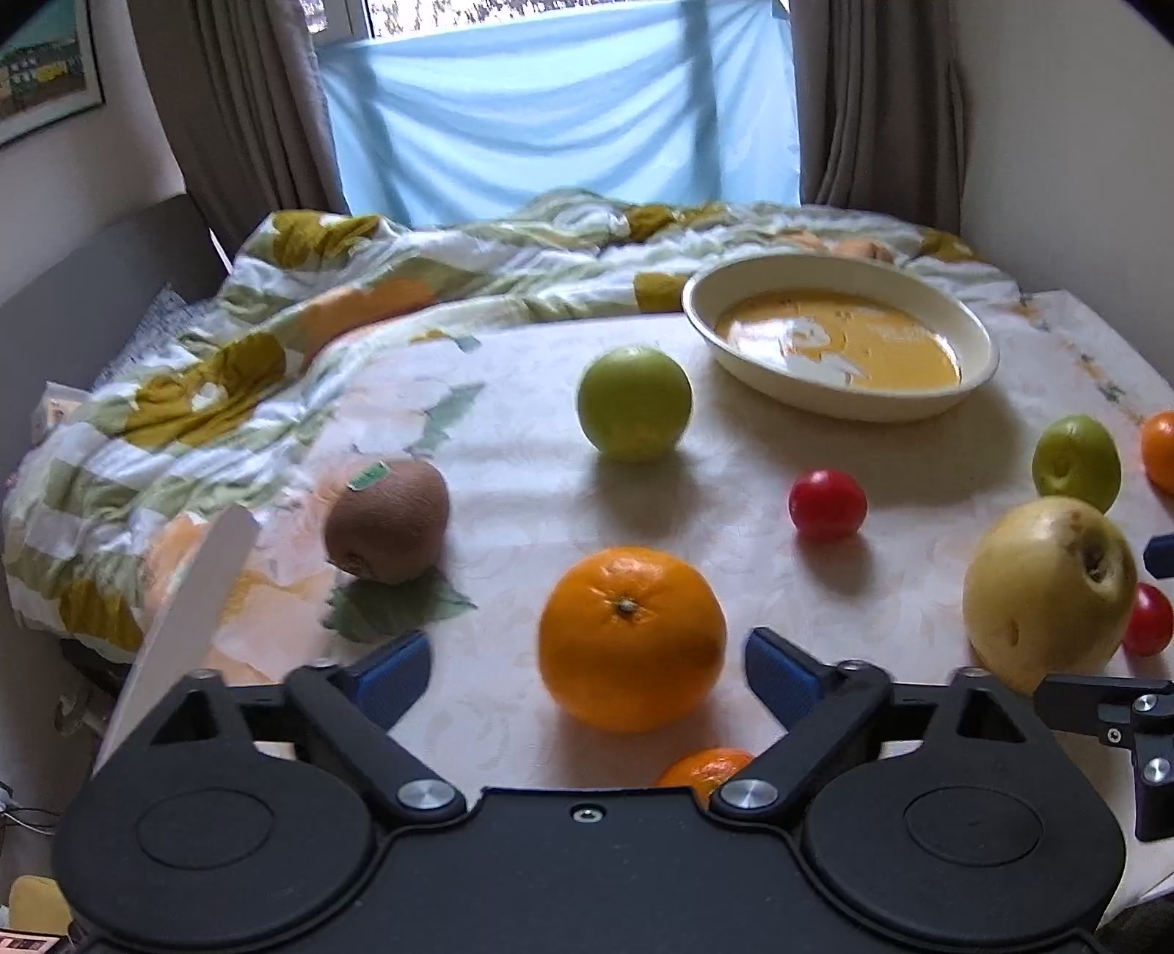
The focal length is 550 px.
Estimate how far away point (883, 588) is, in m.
0.19
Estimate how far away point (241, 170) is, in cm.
104.2
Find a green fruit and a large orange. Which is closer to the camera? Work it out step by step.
Green fruit: at (633, 395), depth: about 23.1 cm
Large orange: at (633, 627), depth: about 14.5 cm
Compare the depths: 14.5 < 23.1
Answer: large orange
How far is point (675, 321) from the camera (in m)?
0.36
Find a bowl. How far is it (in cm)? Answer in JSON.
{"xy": [715, 289], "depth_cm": 33.6}
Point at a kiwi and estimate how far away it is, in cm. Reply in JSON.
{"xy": [389, 518], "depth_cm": 20.3}
